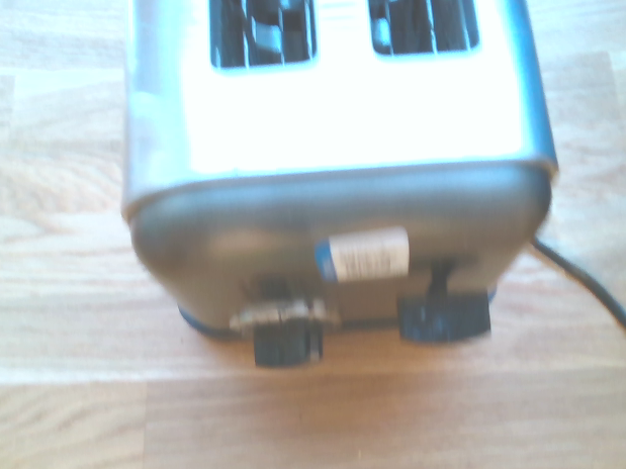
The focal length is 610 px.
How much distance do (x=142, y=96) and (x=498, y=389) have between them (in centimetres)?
25.0

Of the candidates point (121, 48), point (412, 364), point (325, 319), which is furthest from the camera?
point (121, 48)

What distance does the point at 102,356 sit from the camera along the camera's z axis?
360 millimetres

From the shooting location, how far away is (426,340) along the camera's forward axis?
230 millimetres

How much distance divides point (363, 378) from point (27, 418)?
191 mm

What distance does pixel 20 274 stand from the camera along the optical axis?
377 mm

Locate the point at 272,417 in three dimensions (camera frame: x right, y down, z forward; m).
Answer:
(-0.023, 0.103, 0.346)

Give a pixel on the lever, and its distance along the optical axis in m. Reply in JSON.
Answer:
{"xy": [444, 314], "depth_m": 0.229}

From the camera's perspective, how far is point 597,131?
387 mm

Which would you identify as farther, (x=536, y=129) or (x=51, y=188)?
(x=51, y=188)

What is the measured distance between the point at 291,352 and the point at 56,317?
16.3 cm

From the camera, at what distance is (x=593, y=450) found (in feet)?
1.104

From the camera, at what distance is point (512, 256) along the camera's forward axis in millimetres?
223

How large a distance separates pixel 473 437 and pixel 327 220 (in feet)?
0.653

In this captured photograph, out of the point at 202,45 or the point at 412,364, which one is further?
the point at 412,364

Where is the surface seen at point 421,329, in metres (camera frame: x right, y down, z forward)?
(0.041, 0.036, 0.231)

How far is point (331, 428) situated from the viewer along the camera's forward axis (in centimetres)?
34.3

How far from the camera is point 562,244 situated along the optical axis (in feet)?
1.208
